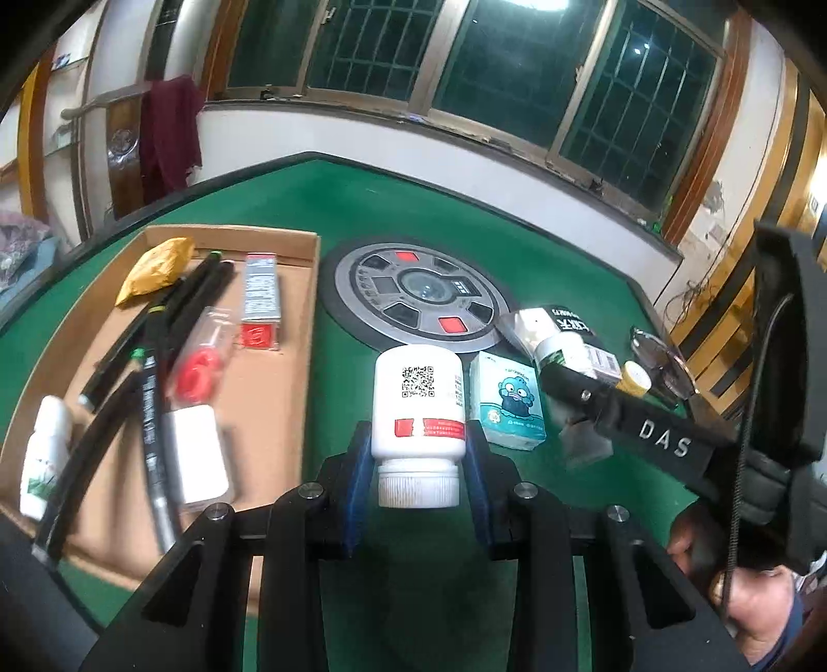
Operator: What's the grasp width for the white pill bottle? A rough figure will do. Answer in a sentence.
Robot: A grasp on the white pill bottle requires a jaw opening of about 31 mm.
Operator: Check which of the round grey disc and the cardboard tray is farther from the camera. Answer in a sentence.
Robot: For the round grey disc versus the cardboard tray, the deeper object is the round grey disc.
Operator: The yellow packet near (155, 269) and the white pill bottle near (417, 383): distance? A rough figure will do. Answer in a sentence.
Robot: In the real scene, the yellow packet and the white pill bottle are separated by 231 mm, point to point.
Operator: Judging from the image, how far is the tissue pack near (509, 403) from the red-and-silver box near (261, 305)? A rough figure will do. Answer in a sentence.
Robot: The actual distance between the tissue pack and the red-and-silver box is close to 186 mm.
